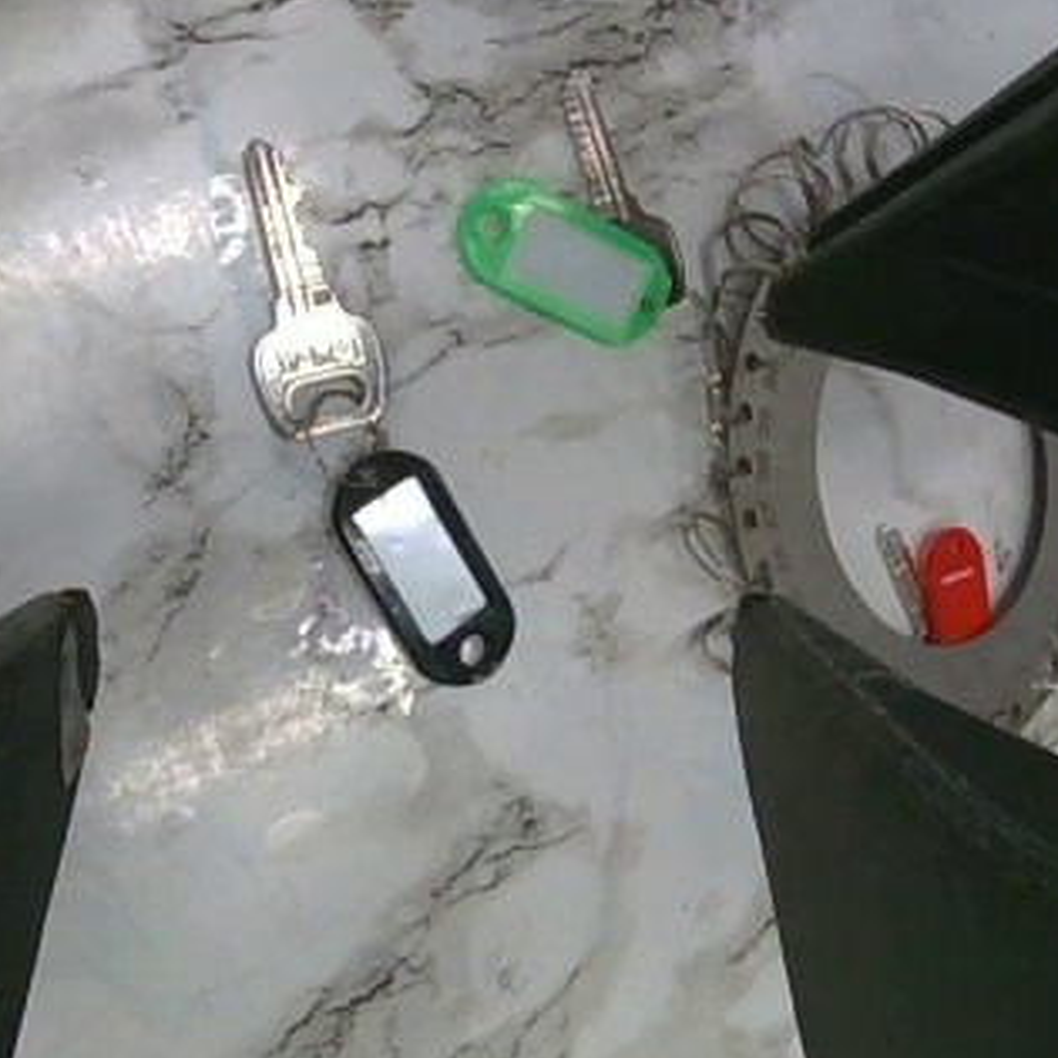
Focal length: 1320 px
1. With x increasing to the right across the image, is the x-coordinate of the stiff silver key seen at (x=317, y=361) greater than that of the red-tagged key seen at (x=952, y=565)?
no
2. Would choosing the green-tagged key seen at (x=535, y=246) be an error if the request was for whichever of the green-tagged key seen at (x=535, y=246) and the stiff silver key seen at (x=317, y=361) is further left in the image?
yes
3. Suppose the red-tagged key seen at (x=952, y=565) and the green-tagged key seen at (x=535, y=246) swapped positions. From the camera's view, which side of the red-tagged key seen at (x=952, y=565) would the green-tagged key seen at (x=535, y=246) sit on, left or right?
right
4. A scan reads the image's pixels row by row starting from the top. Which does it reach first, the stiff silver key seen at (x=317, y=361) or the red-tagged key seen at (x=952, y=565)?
the stiff silver key
